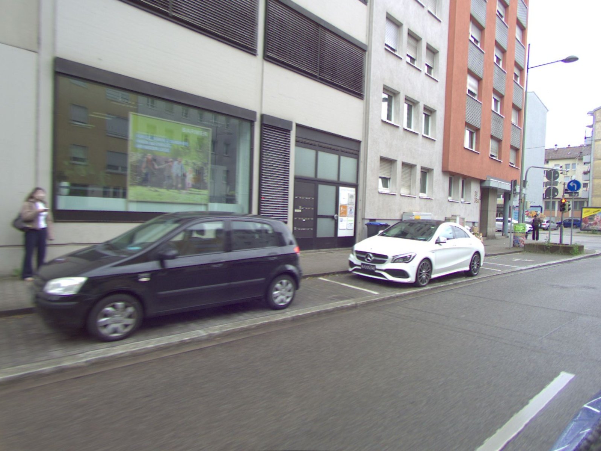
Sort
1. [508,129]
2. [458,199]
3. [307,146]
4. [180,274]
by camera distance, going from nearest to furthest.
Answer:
[180,274], [307,146], [458,199], [508,129]

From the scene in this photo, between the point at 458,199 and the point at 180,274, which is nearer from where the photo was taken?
the point at 180,274

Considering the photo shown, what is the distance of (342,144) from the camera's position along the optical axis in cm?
1348

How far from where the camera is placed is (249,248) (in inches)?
226

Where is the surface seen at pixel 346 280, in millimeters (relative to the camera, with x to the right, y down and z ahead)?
(1033, 1172, 8334)

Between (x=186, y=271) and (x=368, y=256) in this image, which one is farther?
(x=368, y=256)

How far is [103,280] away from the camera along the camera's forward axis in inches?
165

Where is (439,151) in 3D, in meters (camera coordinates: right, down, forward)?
(6.79, -3.49, 18.31)

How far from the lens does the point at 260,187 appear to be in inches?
423

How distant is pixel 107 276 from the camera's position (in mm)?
4256

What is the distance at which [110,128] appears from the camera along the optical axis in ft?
39.8

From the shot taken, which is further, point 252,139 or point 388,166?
point 388,166

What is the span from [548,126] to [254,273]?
2678 inches

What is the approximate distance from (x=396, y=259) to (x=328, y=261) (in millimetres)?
2907

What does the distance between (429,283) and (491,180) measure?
16405 millimetres

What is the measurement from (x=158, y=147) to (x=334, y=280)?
5.09 metres

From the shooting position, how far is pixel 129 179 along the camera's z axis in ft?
27.5

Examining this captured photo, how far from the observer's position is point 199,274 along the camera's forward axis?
4.87 metres

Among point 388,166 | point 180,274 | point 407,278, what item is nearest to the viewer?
point 180,274

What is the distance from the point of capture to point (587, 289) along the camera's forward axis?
27.5 ft

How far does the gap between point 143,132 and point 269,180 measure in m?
4.02

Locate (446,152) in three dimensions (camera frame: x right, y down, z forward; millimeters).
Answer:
(7268, -3503, 18601)

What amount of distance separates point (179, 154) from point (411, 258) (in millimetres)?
5978
